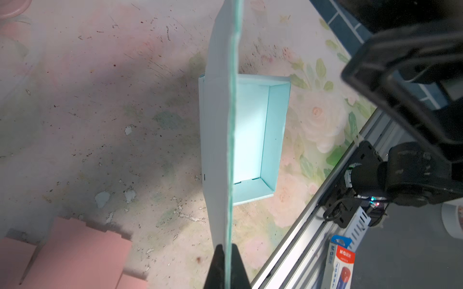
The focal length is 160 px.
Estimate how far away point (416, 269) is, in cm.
36.7
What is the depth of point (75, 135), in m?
0.24
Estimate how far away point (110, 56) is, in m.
0.27
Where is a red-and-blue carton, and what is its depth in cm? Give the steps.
Location: (340, 260)
Opposite edges: (325, 262), (353, 268)
Apparent span = √((353 - 325)² + (268 - 262)²) = 29 px
True span ≈ 5.5 cm
Depth = focal length · true span / apparent span = 160 · 5.5 / 29 = 30.3 cm
